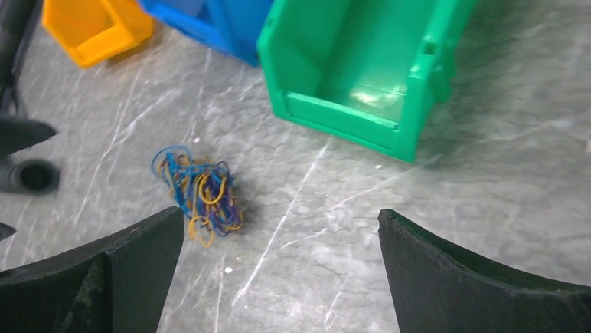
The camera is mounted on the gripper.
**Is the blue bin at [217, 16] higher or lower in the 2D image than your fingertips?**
higher

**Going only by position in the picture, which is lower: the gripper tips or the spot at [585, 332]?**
the spot at [585, 332]

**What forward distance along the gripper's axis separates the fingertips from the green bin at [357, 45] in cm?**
18.4 centimetres

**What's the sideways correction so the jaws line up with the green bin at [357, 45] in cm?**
6.0 centimetres right

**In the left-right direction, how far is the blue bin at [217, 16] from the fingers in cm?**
5.2 centimetres left

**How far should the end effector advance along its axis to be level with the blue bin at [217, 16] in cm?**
17.3 centimetres

